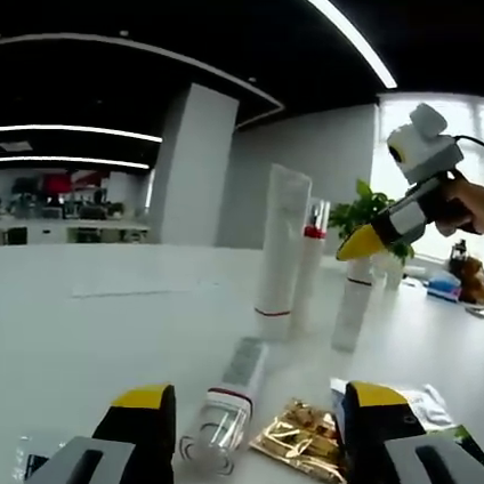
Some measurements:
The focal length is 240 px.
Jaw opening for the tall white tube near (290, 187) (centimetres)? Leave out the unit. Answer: 3.8
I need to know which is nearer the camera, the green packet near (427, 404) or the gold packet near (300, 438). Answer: gold packet
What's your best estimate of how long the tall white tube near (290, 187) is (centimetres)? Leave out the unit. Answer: 18.1
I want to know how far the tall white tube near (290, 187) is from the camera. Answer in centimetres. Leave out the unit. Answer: 22.9
